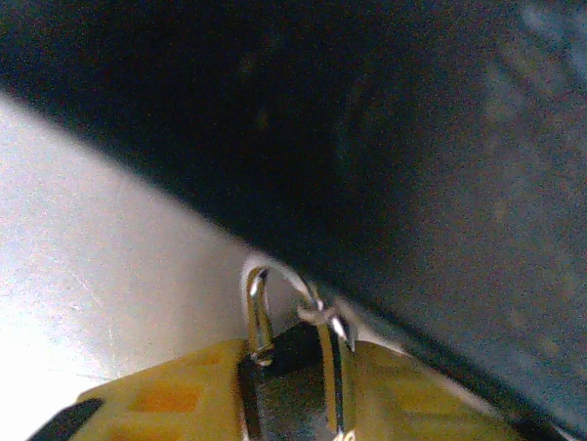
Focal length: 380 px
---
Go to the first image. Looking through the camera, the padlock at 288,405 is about 7.9 centimeters away.
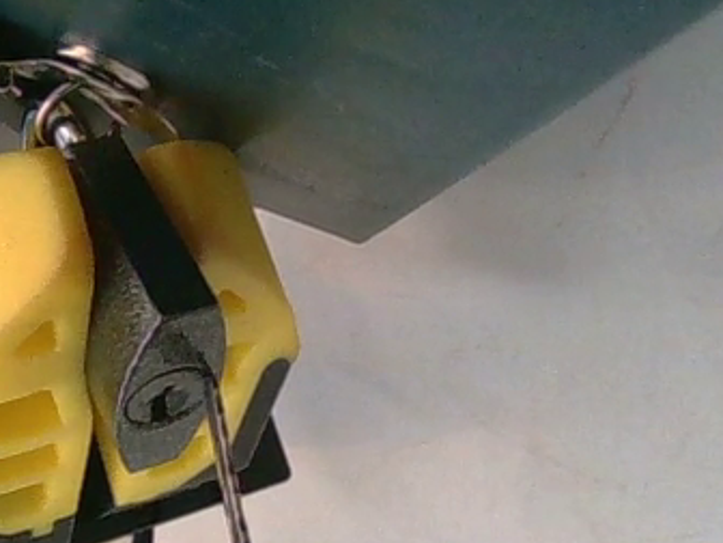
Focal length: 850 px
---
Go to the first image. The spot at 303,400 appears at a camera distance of 8.1 centimeters.
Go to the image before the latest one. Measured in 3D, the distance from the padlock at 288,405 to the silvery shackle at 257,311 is 2.1 centimeters.
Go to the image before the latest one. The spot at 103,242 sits 8.7 centimeters from the camera.
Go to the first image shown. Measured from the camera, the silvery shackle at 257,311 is 8.9 centimeters away.
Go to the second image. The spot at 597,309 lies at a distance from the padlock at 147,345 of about 11.6 centimeters.
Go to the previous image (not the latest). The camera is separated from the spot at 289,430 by 8.1 centimeters.
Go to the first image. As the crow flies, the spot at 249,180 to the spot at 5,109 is 5.3 centimeters.
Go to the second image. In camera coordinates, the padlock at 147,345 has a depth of 8.5 centimeters.
